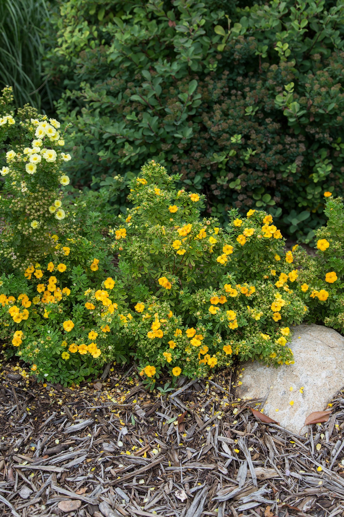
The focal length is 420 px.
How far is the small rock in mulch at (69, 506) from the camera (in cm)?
190.8
